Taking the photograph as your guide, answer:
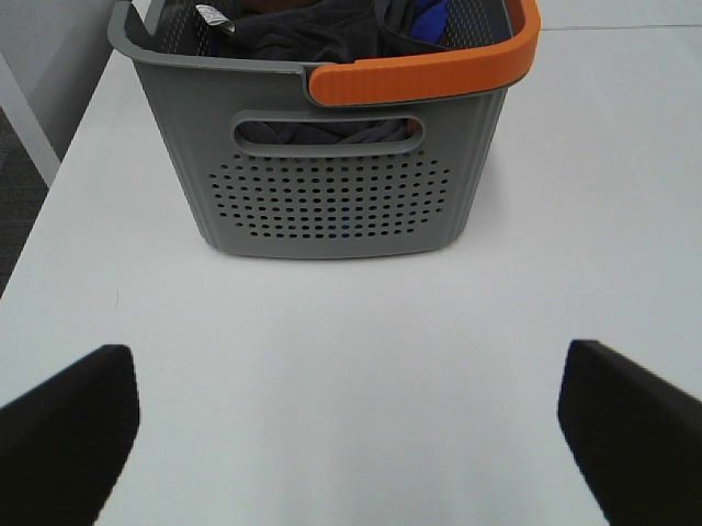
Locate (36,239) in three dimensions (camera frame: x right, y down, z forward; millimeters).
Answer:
(-271, 0, 474)

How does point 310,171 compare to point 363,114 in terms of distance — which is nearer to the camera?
point 363,114

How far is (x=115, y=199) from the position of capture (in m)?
0.506

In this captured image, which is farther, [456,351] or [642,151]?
[642,151]

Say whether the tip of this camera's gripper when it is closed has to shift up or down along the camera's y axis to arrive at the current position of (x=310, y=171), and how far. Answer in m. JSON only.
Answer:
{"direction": "up", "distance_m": 0.078}

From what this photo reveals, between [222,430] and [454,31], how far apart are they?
41.2cm

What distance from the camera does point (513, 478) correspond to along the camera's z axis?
0.343 m

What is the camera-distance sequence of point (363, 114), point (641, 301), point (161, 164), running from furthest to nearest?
1. point (161, 164)
2. point (641, 301)
3. point (363, 114)

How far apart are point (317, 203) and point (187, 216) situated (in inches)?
6.17

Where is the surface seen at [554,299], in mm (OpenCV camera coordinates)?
(162, 48, 429)

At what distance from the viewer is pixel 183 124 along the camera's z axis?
0.347 meters

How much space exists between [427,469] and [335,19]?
456 mm

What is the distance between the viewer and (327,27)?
1.867 feet

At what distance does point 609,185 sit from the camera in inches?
20.18

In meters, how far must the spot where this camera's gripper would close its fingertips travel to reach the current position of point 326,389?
0.272

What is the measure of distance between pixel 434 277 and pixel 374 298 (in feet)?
0.177

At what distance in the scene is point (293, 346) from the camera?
40.4cm

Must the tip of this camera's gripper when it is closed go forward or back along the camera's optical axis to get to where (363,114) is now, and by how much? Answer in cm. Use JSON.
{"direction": "forward", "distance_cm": 20.7}

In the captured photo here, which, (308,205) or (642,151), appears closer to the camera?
(308,205)

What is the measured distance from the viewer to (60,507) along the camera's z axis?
0.091 m

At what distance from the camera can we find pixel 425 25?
1.833 ft

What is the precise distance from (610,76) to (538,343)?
0.384 m

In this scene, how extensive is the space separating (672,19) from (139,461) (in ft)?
2.606

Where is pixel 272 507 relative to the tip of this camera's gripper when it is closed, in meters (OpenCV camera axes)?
(-0.046, 0.132, 0.212)

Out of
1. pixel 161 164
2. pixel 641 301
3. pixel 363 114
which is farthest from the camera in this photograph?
pixel 161 164

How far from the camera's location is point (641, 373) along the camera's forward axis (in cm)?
10.1

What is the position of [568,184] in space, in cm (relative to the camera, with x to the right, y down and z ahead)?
(20.8, -5.2, 51.4)
